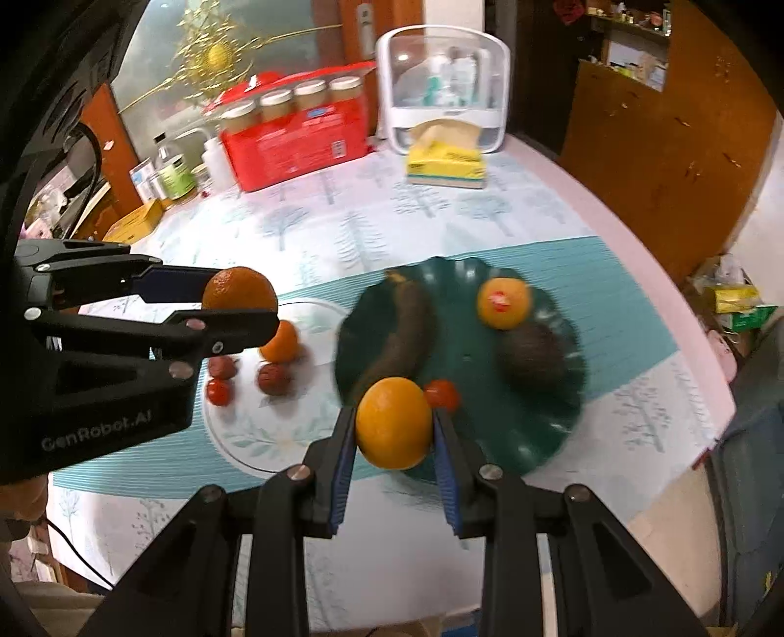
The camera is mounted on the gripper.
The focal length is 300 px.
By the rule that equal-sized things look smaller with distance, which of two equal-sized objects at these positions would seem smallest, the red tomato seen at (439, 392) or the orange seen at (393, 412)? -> The red tomato
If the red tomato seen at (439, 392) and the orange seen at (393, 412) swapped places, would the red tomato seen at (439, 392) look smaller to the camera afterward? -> No
